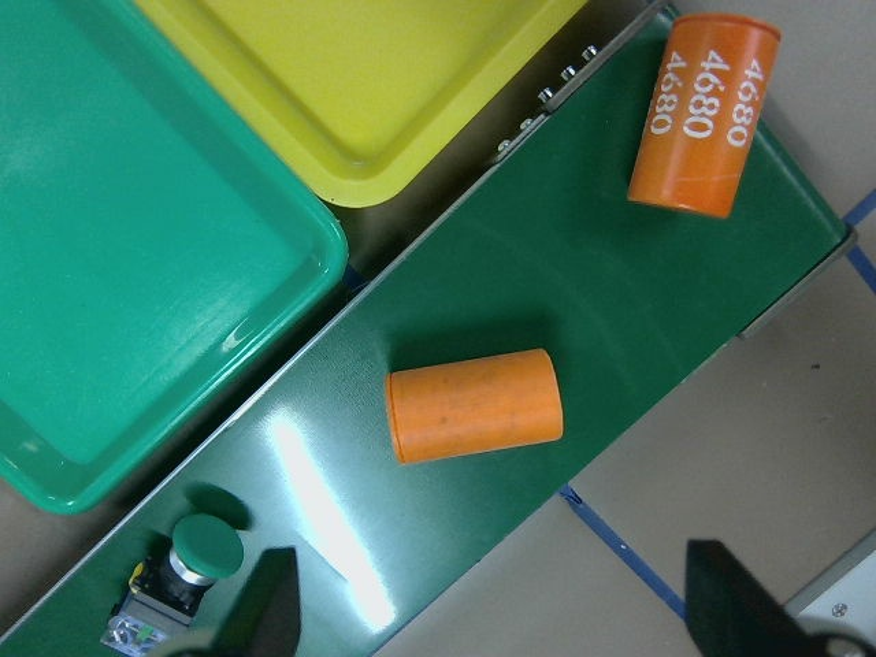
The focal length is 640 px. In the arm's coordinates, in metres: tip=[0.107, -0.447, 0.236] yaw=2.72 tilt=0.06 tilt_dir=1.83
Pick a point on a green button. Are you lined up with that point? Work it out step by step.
Green button: at (208, 546)
Going straight down, the gripper lands at: (454, 404)
Offset right in the image ≈ -0.129 m
Offset up in the image ≈ -0.080 m
Image right, in the arm's axes = (cos(yaw), sin(yaw)) = (cos(2.72), sin(2.72)) = (-0.912, 0.409)
Image up, in the arm's axes = (-sin(yaw), cos(yaw)) = (-0.409, -0.912)
Move = offset right · image right + offset up · image up = -0.129 · (-0.912, 0.409) + (-0.080) · (-0.409, -0.912) = (0.150, 0.020) m
Goal = tip + move = (0.107, -0.447) + (0.150, 0.020) = (0.257, -0.427) m
Distance to move = √(0.150² + 0.020²) = 0.151 m
Lined up (within 0.02 m)? 0.151 ≥ 0.02, so no
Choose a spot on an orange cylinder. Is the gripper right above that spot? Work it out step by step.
Orange cylinder: at (719, 55)
Going straight down, the gripper lands at: (454, 404)
Offset right in the image ≈ 0.117 m
Offset up in the image ≈ 0.152 m
Image right, in the arm's axes = (cos(yaw), sin(yaw)) = (cos(2.72), sin(2.72)) = (-0.912, 0.409)
Image up, in the arm's axes = (-sin(yaw), cos(yaw)) = (-0.409, -0.912)
Move = offset right · image right + offset up · image up = 0.117 · (-0.912, 0.409) + 0.152 · (-0.409, -0.912) = (-0.169, -0.091) m
Goal = tip + move = (0.107, -0.447) + (-0.169, -0.091) = (-0.062, -0.538) m
Distance to move = √((-0.169)² + (-0.091)²) = 0.192 m
Lined up (within 0.02 m)? 0.192 ≥ 0.02, so no
